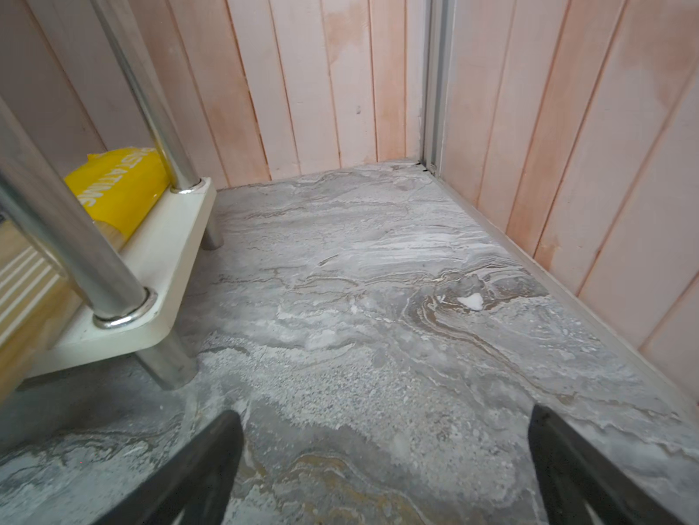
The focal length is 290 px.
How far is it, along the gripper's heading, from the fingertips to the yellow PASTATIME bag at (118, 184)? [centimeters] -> 18.0 centimeters
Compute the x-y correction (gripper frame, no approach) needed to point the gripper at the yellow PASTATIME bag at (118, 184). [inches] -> 8.8 inches left / 1.2 inches up
